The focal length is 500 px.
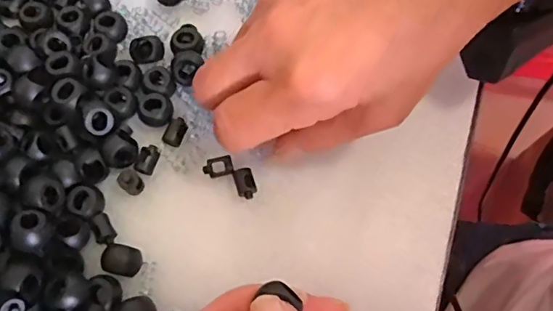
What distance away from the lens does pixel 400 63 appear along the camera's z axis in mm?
188

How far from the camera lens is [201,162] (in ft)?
0.81

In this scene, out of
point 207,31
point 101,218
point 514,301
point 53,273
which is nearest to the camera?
point 53,273

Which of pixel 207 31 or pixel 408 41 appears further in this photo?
pixel 207 31

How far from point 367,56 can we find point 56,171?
0.501ft

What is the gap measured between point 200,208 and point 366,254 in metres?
0.08

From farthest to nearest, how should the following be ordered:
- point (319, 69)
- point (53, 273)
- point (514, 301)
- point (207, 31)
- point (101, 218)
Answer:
point (514, 301) → point (207, 31) → point (101, 218) → point (53, 273) → point (319, 69)

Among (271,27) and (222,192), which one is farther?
(222,192)

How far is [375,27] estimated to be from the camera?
7.11 inches

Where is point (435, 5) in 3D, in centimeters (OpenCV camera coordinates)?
(5.8, -5.5, 18.1)

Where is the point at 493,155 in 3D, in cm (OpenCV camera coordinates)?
(51.6, 0.1, 117.9)

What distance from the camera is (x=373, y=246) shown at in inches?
9.29

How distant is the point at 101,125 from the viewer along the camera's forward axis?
0.24 meters

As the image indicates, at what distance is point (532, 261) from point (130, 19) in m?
0.34

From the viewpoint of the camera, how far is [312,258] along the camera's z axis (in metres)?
0.23

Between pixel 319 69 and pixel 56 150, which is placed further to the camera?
pixel 56 150

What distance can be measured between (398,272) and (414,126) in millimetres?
77

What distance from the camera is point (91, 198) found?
0.771ft

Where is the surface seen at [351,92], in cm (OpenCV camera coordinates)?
(2.8, -2.4, 18.7)

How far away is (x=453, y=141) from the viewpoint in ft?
0.84

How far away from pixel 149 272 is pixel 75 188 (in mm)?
53

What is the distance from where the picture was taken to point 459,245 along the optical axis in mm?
468

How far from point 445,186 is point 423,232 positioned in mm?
27
